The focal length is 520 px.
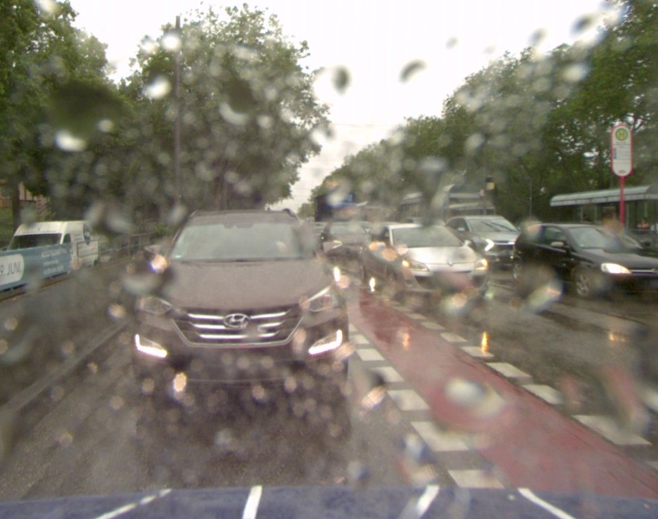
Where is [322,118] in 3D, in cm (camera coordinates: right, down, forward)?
(-90, -1168, 4302)

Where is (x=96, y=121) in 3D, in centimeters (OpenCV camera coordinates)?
(-1329, -777, 2754)

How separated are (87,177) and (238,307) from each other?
3549 centimetres

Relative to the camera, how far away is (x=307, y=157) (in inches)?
2070

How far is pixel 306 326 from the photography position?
4.32 meters

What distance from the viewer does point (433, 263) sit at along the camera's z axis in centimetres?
987

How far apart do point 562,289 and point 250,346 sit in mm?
8794

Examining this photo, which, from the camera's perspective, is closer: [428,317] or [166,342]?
[166,342]

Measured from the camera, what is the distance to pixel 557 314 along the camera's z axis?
9.60 m

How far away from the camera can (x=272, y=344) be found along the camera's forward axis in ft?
13.2

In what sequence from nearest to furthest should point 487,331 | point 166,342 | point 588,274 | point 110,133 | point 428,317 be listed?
point 166,342, point 487,331, point 428,317, point 588,274, point 110,133

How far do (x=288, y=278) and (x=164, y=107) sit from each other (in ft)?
129

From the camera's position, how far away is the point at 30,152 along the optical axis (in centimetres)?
2569

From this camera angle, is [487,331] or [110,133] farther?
[110,133]

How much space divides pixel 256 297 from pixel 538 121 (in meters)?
50.6

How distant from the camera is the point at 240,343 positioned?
3.94m

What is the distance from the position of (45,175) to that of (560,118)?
1671 inches

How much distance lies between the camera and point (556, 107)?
52057 millimetres

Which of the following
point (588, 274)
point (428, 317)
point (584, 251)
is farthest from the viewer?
point (584, 251)

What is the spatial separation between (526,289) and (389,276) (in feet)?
13.4

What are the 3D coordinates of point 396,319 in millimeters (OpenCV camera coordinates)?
(1022, 983, 9006)

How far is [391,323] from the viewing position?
8503mm

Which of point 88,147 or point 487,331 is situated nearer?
point 487,331
